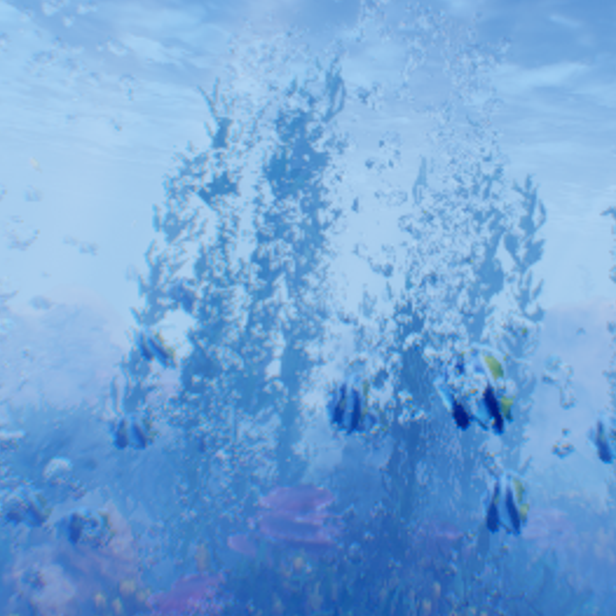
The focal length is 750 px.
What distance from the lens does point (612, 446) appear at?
785cm

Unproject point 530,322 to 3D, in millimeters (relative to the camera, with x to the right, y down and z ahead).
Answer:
(4726, 231, 15534)

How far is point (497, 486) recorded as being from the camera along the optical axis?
7494 mm

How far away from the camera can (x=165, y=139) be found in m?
45.6

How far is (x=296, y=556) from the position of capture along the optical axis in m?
10.4

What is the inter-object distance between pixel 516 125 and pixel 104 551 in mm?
24870

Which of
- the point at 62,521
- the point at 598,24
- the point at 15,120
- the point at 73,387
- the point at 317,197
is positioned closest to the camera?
the point at 62,521

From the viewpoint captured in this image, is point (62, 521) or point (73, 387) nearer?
point (62, 521)

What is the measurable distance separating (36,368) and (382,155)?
22.5 meters

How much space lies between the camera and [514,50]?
70.4 ft

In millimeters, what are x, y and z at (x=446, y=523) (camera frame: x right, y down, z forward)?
(2138, 3070, 11687)

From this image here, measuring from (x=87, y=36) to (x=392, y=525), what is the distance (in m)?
22.1

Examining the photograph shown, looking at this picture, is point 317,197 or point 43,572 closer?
point 43,572

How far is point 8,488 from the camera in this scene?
16.0 metres

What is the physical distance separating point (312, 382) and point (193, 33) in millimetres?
18874

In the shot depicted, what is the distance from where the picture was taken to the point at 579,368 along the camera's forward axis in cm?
2584

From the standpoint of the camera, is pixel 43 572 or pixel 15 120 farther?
pixel 15 120

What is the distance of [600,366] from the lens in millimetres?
25576

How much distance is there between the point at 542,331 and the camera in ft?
89.8

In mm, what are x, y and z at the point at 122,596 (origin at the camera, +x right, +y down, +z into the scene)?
(-2155, 3400, 10586)

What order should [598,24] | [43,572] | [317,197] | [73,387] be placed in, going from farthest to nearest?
[73,387] > [598,24] > [317,197] > [43,572]

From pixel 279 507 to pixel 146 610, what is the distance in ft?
7.23

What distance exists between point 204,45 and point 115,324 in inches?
534
